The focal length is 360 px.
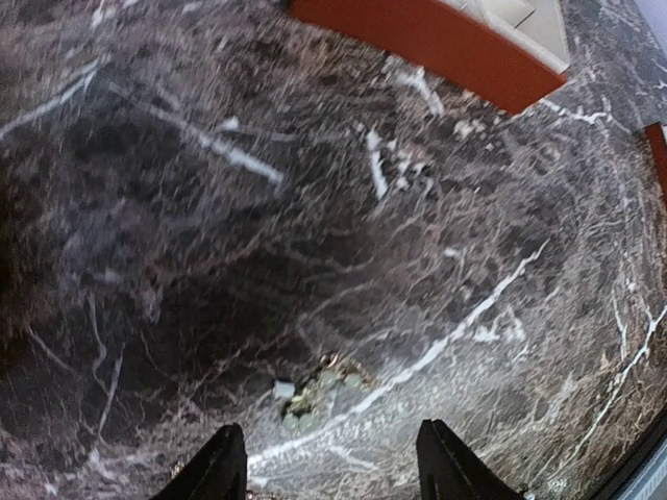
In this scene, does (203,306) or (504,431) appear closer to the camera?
(203,306)

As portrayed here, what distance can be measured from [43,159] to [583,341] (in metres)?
0.379

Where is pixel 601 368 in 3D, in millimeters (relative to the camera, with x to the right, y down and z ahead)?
(230, 97, 224)

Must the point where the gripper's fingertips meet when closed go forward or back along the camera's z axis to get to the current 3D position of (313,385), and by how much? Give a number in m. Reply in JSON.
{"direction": "forward", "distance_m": 0.079}

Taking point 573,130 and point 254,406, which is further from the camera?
point 573,130

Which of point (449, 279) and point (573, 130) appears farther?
point (573, 130)

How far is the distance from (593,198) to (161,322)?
1.066ft

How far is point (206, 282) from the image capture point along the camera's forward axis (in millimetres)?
165

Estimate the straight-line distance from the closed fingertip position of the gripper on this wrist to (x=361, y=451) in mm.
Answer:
98

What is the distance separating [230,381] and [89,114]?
0.535 ft

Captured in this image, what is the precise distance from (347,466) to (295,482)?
0.097ft

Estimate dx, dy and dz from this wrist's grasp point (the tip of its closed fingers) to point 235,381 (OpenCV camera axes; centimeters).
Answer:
(-4.6, 1.0, 7.0)

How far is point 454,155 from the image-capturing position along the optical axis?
0.679 ft

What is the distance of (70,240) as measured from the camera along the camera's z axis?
151 mm

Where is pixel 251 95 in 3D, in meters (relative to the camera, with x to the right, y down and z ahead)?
(-0.040, -0.086, 0.181)

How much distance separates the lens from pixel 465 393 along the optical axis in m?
0.191

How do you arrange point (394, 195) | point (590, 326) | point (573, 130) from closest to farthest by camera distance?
point (394, 195) < point (590, 326) < point (573, 130)

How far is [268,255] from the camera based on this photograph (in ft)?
0.570

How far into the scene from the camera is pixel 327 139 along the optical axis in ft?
0.618

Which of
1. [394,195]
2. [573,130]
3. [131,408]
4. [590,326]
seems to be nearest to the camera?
[131,408]

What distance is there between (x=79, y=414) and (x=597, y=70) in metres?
0.524

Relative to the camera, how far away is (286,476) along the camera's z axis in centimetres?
16.2

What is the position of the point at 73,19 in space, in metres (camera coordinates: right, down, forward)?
(-0.165, -0.152, 0.159)

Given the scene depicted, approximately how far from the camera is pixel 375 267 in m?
0.186

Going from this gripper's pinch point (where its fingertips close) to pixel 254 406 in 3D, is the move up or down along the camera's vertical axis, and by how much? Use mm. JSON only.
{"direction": "down", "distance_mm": 23}

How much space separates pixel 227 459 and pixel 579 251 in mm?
272

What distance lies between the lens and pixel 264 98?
183 mm
